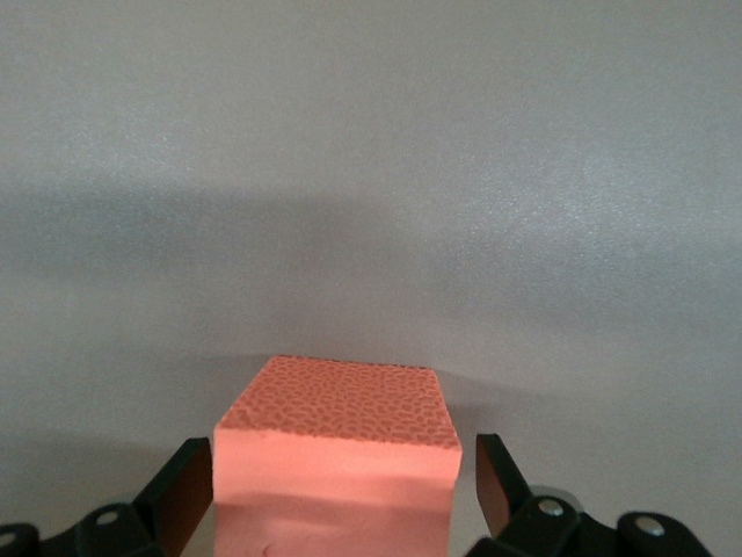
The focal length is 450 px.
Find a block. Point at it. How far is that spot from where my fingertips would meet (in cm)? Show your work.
Where the fingertips would meet: pixel (344, 443), depth: about 16.4 cm
Block: pixel (339, 453), depth: about 10.7 cm
Ahead = object depth - fingertip depth = 10.7 - 16.4 = -5.7 cm
Right of the fingertips: about 0.3 cm
Down from the fingertips: about -1.8 cm
Straight-line distance = sqrt(ahead^2 + right^2 + down^2) = sqrt((-5.7)^2 + 0.3^2 + (-1.8)^2) = 6.0 cm
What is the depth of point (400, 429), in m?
0.114
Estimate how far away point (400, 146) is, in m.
0.155
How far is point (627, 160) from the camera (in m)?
0.156
